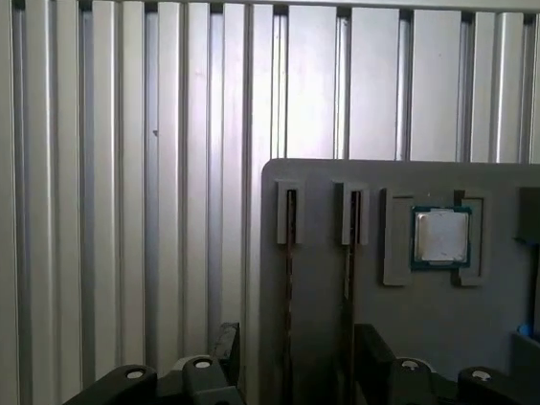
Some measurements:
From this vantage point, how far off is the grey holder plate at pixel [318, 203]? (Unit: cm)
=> 23.0cm
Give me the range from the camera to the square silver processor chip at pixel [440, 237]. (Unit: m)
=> 0.221m
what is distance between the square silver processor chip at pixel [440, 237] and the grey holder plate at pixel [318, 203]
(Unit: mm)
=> 75mm
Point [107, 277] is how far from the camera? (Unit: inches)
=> 9.2in
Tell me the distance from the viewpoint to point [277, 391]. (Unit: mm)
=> 230mm
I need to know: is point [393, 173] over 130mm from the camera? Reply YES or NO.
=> YES
